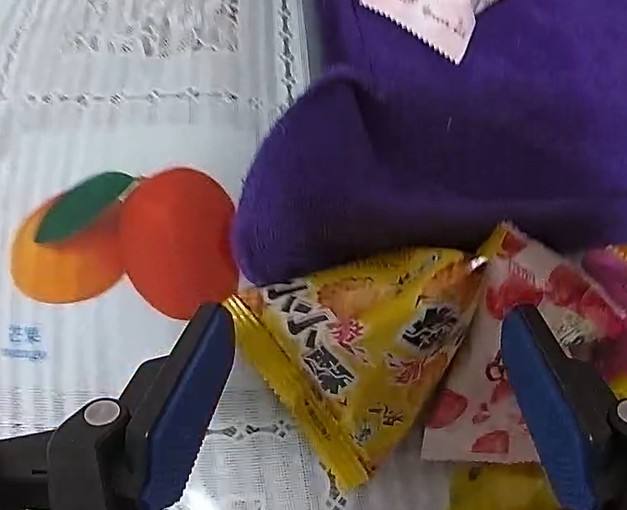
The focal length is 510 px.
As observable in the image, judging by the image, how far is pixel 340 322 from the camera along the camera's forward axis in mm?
139

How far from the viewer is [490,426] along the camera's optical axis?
0.493 ft

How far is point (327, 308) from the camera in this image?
14.5 centimetres

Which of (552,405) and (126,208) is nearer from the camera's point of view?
(552,405)

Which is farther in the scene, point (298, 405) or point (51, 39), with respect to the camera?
point (51, 39)

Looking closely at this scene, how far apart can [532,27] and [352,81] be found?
15.0 centimetres

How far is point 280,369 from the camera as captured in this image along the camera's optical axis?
151mm

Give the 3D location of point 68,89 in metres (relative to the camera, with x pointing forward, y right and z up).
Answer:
(0.180, -0.101, 0.063)

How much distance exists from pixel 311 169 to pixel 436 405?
0.083m

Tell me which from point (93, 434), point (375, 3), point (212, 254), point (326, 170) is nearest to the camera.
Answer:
point (93, 434)

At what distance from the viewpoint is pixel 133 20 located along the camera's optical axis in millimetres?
195

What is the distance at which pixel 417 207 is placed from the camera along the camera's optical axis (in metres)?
0.149

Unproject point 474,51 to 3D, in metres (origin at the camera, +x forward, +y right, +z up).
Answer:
(0.221, 0.077, 0.097)

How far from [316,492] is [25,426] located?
0.096 m

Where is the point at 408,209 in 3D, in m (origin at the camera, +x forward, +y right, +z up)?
(0.149, 0.028, 0.013)

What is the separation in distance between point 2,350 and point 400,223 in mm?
138

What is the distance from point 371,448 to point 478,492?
0.049 m

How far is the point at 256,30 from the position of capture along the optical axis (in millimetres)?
204

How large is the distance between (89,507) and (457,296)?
0.320 feet

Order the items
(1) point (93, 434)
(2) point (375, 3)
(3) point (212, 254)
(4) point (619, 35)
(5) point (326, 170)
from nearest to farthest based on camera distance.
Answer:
(1) point (93, 434) < (5) point (326, 170) < (3) point (212, 254) < (2) point (375, 3) < (4) point (619, 35)

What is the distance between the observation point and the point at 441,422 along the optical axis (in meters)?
0.153

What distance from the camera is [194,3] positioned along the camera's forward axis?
20.4cm

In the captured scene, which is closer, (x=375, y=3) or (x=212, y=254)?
(x=212, y=254)
